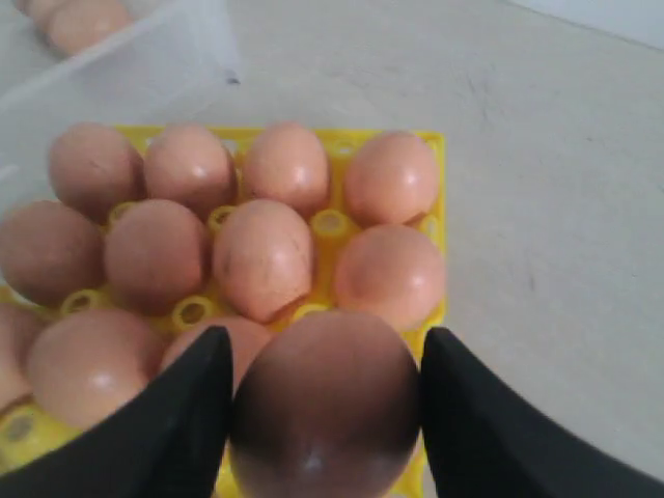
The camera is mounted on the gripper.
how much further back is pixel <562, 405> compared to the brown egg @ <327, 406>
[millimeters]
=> Pixel <562, 405> is farther by 113 mm.
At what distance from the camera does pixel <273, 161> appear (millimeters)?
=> Close to 219 mm.
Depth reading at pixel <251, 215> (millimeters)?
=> Approximately 192 mm.
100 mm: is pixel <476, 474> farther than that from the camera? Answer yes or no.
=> no
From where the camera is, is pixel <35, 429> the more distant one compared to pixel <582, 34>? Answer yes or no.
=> no
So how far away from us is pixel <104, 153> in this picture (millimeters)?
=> Roughly 237 mm from the viewpoint.
